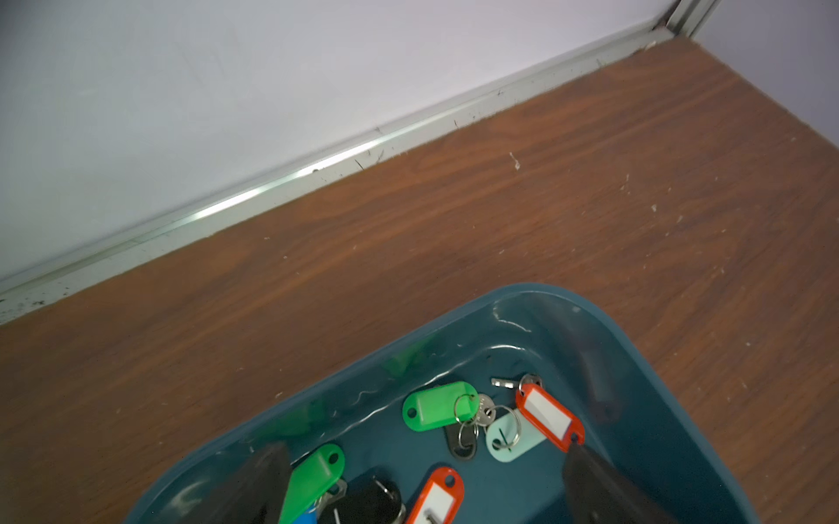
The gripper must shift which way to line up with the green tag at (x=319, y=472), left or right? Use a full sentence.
To center on the green tag at (x=319, y=472), the arm must translate left.
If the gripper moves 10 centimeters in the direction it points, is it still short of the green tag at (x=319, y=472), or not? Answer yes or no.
no
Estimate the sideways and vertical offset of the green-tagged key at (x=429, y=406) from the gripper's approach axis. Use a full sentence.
The sideways and vertical offset from the gripper's axis to the green-tagged key at (x=429, y=406) is 0.6 centimeters to the right and 6.0 centimeters down.
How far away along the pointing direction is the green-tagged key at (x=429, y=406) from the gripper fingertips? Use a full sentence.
The forward offset of the green-tagged key at (x=429, y=406) from the gripper's fingertips along the gripper's pointing direction is 7.0 centimeters.
